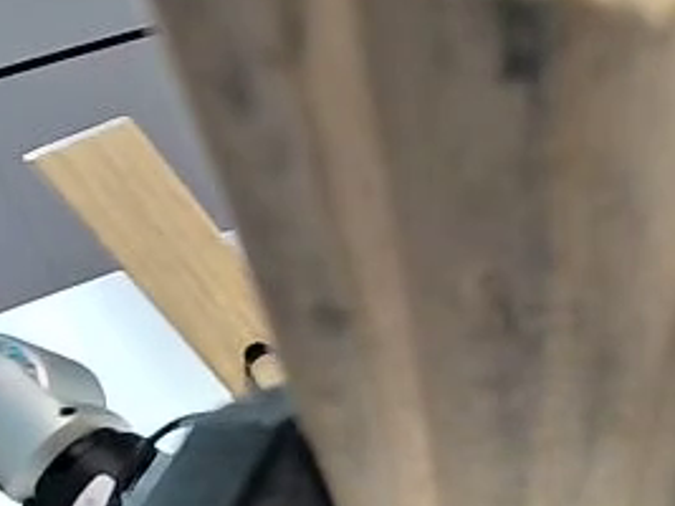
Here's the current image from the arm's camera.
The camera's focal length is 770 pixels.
Query: Can you tell how far the surface at 304,433 is from the camera (millimetres)?
Result: Around 73 millimetres
Query: what is distance of the loose leg located at 499,304 to the camera
Report lengths in millimetres.
Result: Around 59 millimetres
Query: How far does the camera sit from the surface at 610,130 (millimetres)?
Result: Around 52 millimetres
Query: How far away from the viewer does the surface at 504,393 sit (millimetres)?
Result: Around 63 millimetres
Query: Give the 3D distance separating the surface at 276,497 and the loose leg located at 499,304. Report lengths in millimetres.
Result: Around 26 millimetres
Query: How far back from the lens is the surface at 547,92 (millimetres)?
Result: Around 52 millimetres
Query: For the log: distance between the surface at 304,433 and the surface at 544,481 (millimetres)?
Result: Around 23 millimetres
